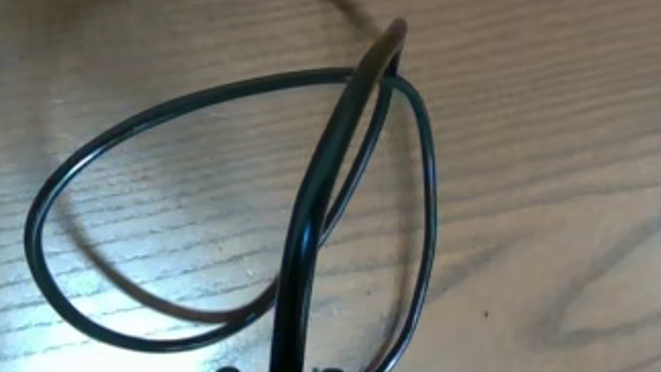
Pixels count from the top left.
* **the surface at (535,264) range from camera:** 28.4 centimetres
* **the surface at (209,328) range from camera:** 23.4 centimetres
* **the surface at (402,142) range from camera:** 24.8 centimetres
* **the surface at (339,242) range from camera:** 24.7 centimetres
* **the surface at (600,168) range from camera:** 28.7 centimetres
* **the surface at (286,215) range from camera:** 23.6 centimetres
